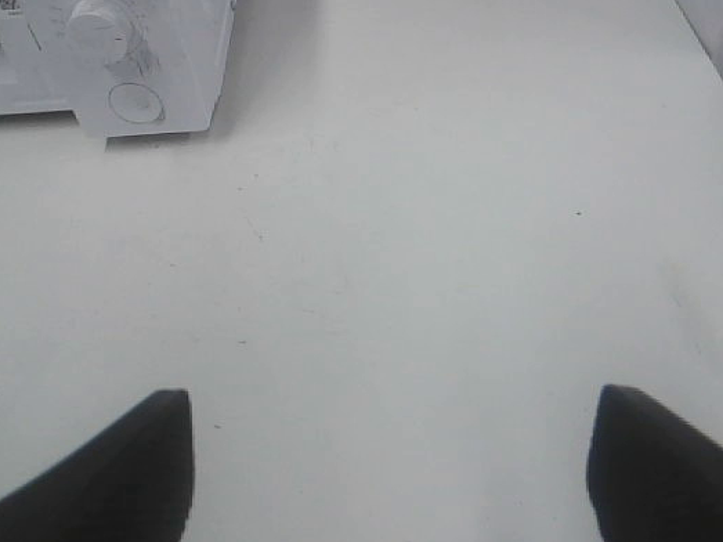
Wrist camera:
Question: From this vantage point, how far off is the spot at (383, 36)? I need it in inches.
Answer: Approximately 23.8 in.

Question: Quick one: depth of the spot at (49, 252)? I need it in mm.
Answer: 477 mm or so.

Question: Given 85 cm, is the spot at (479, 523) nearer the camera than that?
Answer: Yes.

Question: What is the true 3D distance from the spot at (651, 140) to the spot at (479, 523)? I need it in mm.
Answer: My estimate is 312 mm.

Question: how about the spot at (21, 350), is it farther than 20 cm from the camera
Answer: Yes.

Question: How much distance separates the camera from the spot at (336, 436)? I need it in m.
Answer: Estimated at 0.375 m.

